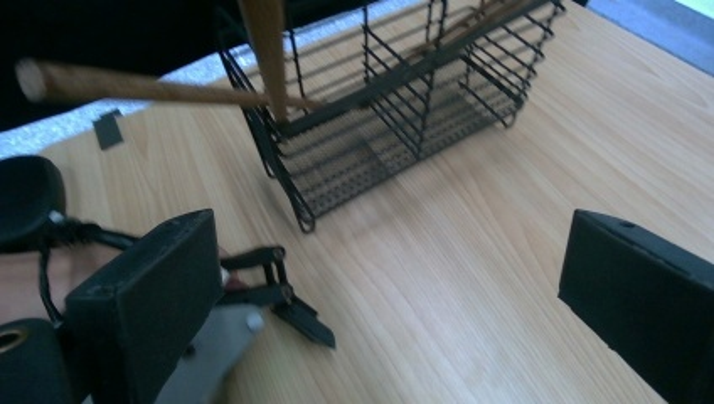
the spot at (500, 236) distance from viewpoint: 27 cm
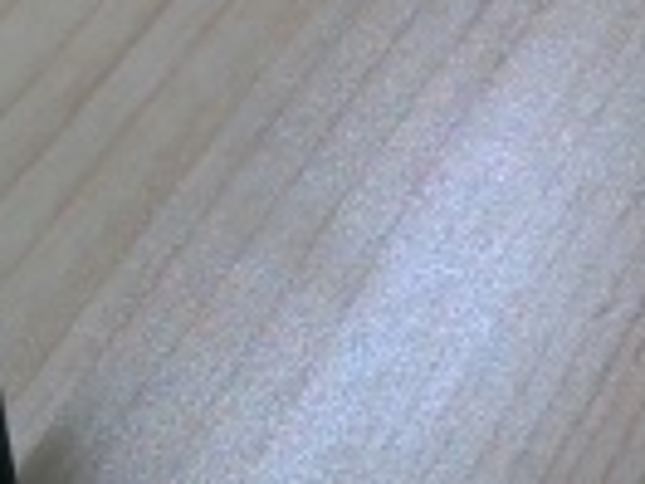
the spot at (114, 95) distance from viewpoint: 12 cm
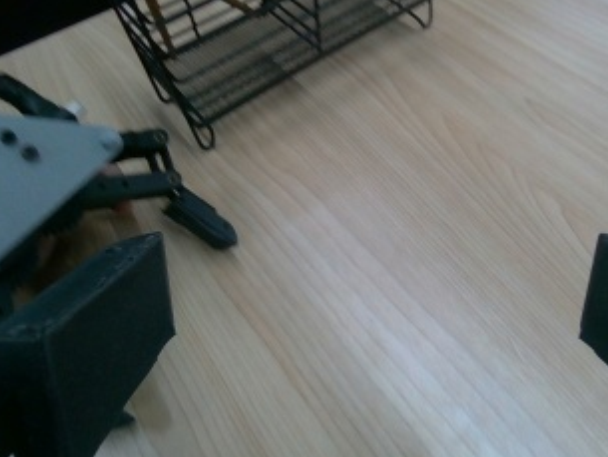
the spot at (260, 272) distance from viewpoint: 24 cm
